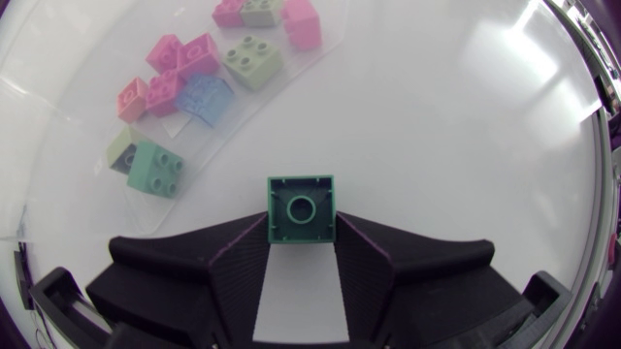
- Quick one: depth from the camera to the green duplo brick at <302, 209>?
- 10 cm
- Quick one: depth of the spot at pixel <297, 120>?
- 14 cm
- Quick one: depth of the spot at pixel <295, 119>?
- 14 cm
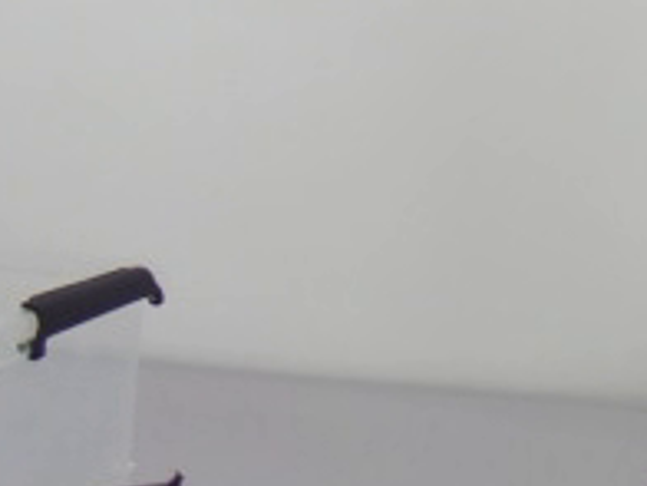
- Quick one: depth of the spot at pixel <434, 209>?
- 77 cm
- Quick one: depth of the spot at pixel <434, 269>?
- 78 cm
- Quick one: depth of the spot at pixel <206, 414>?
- 67 cm
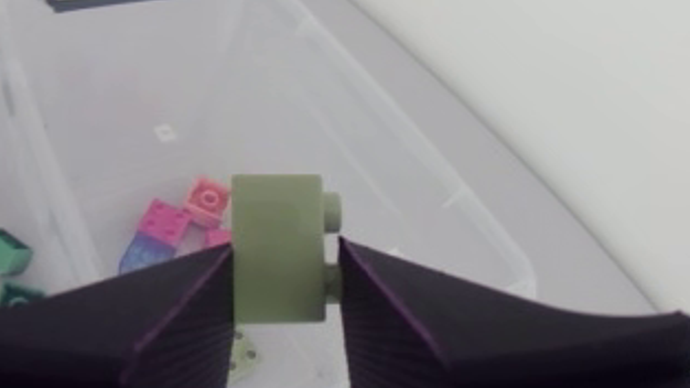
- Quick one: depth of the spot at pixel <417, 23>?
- 64 cm
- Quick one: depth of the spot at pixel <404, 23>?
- 66 cm
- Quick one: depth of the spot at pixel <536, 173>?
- 61 cm
